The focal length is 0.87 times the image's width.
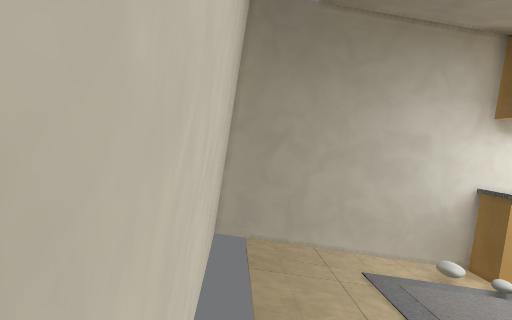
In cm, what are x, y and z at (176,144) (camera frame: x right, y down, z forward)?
(-10.9, -2.1, 61.1)

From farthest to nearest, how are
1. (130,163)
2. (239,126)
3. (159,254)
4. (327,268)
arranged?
(239,126) > (327,268) > (159,254) > (130,163)

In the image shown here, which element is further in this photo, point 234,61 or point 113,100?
point 234,61

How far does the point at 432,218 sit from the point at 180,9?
5005 millimetres

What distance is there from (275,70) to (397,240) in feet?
7.582

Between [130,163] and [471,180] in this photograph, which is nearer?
[130,163]

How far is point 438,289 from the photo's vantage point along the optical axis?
3890mm

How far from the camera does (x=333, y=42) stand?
15.900 ft

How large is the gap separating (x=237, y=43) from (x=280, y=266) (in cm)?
204.0

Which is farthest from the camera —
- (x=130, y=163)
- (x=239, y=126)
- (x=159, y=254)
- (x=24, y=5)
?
(x=239, y=126)

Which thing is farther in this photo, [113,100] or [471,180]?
[471,180]

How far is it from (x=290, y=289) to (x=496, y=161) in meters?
3.104

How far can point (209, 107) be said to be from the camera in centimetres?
114.5

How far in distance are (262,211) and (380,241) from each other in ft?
4.448

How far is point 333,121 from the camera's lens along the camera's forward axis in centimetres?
487.8

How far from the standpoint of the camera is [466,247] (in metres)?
5.001

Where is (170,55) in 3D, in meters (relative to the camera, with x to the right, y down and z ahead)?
(-0.088, -0.107, 0.457)

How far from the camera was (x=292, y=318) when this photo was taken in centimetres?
272.1

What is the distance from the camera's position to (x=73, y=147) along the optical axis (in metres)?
0.222

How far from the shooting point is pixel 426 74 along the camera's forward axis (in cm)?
490.7

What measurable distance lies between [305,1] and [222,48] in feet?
12.539

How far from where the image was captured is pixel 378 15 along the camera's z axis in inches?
191.27

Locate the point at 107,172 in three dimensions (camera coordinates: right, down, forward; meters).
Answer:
(-0.097, 0.008, 0.290)
